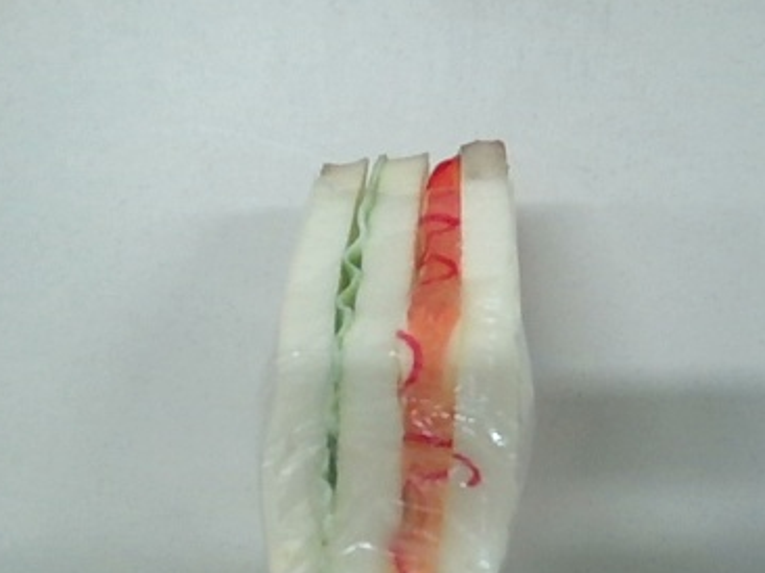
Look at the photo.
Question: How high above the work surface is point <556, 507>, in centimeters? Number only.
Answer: 0.0

